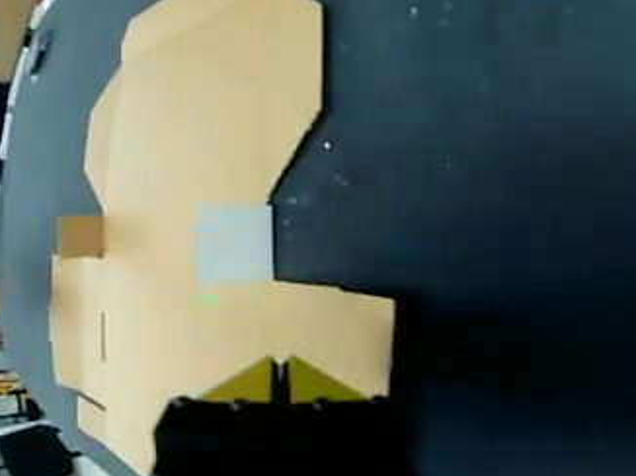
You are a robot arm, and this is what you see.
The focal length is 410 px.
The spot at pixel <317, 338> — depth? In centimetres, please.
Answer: Approx. 18.6 cm
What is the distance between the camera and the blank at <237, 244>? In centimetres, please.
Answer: Approx. 21.4 cm
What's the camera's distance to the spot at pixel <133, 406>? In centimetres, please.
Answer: Approx. 28.1 cm
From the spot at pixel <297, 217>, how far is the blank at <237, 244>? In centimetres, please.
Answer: Approx. 4.0 cm
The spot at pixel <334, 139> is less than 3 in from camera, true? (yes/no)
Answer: No
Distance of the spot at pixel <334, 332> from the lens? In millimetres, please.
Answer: Approx. 180 mm
